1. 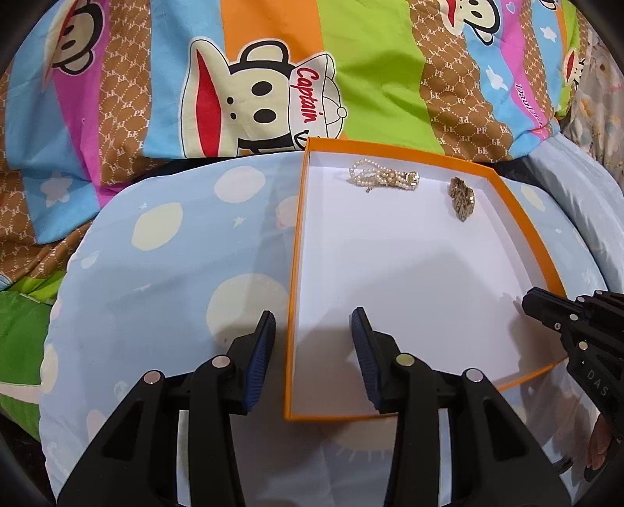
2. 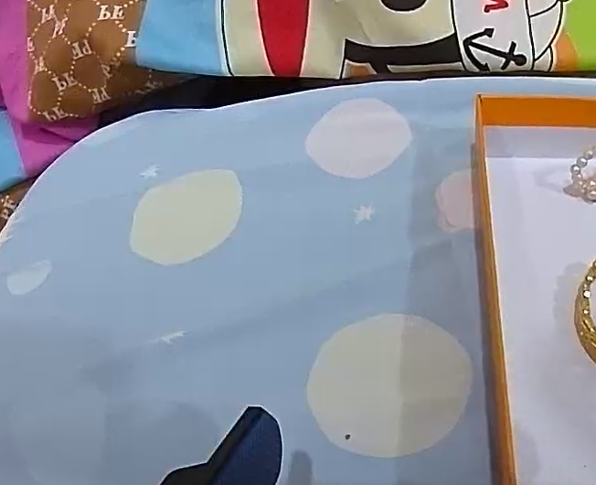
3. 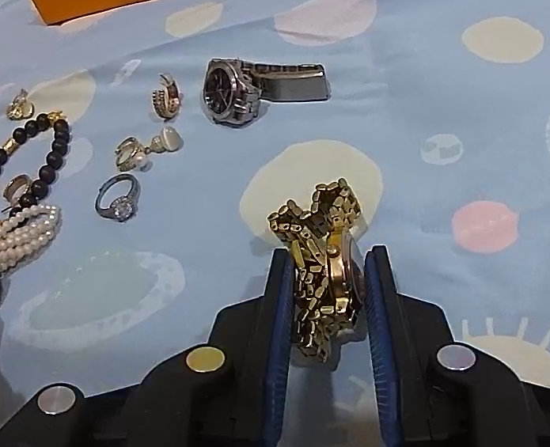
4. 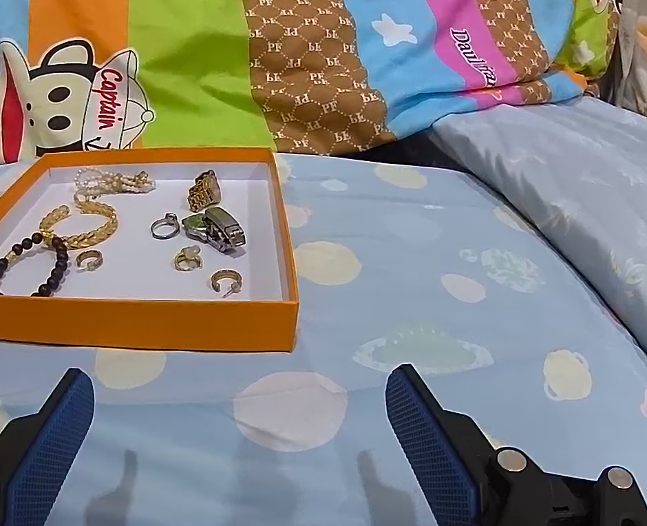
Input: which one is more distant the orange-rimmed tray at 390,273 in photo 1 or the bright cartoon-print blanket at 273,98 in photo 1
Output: Probably the bright cartoon-print blanket.
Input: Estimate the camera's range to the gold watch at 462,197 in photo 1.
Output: It's about 18.6 centimeters away.
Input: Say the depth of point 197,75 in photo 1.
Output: Its depth is about 20.8 centimeters.
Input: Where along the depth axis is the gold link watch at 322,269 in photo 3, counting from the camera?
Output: Roughly 12.1 centimeters.
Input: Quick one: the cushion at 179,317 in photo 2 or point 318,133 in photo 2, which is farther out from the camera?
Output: My answer is point 318,133 in photo 2.
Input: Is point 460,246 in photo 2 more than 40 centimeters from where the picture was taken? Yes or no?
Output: no
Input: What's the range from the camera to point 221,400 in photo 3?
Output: 7.9 centimeters, roughly.
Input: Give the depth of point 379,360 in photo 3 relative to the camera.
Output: Roughly 8.9 centimeters from the viewpoint.
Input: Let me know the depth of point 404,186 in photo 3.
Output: I'd say 15.4 centimeters.
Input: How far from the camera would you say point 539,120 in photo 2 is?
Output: It's roughly 20.6 centimeters from the lens.
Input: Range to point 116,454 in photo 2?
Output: About 16.9 centimeters from the camera.
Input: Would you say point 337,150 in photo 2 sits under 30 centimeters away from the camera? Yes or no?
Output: yes
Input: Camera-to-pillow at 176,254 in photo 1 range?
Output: Close to 15.5 centimeters.
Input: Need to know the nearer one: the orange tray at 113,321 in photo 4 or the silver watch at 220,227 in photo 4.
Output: The orange tray, by the look of it.
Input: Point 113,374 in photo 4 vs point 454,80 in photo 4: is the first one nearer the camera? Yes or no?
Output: yes
